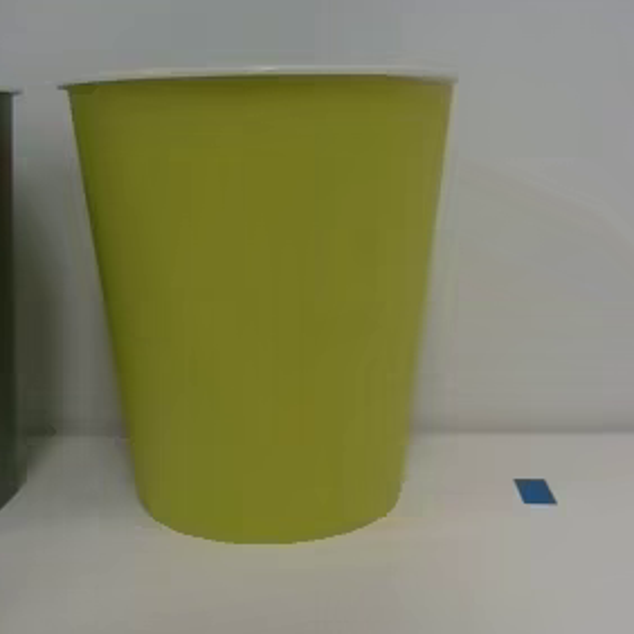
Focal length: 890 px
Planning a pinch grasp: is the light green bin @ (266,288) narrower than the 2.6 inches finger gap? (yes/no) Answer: no
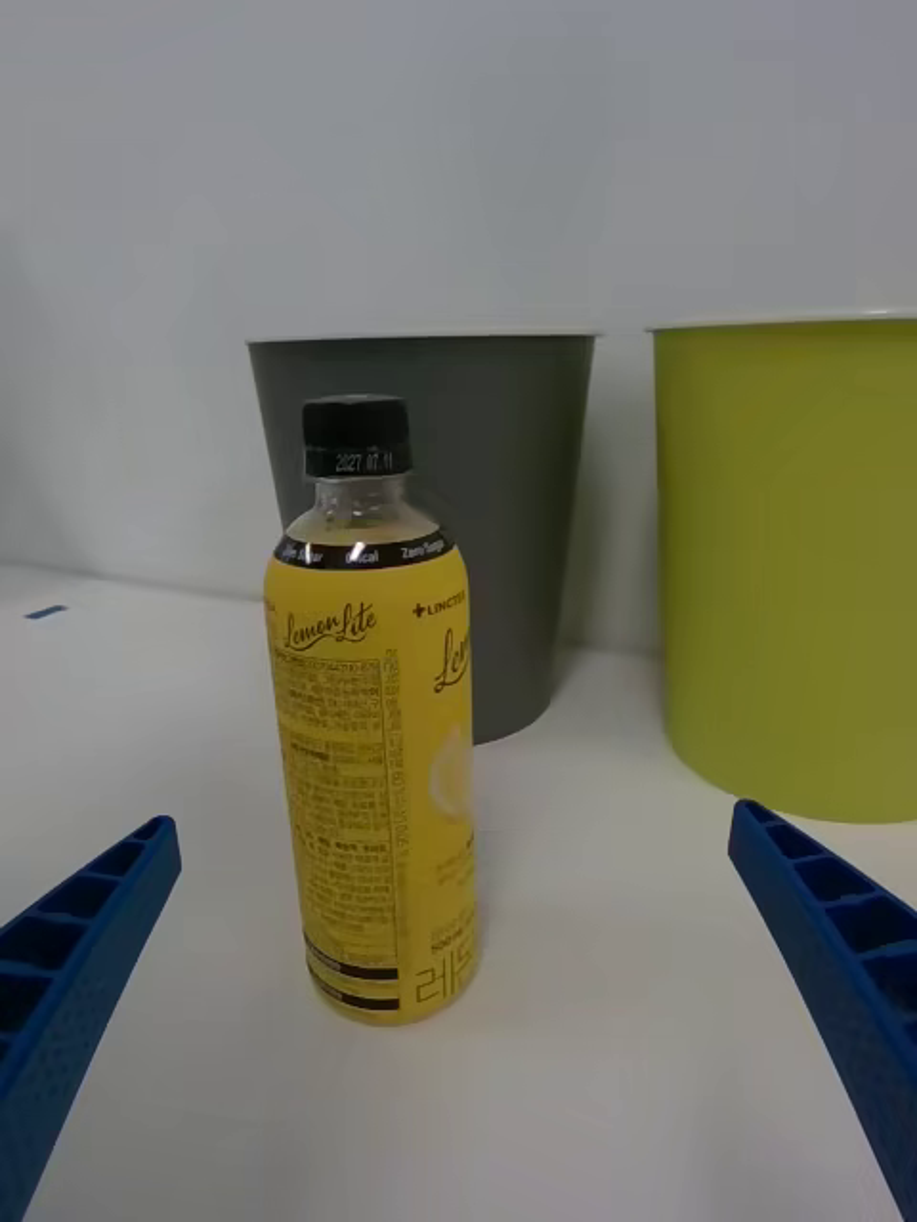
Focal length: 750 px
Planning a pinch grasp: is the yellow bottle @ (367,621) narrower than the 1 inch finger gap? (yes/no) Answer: no
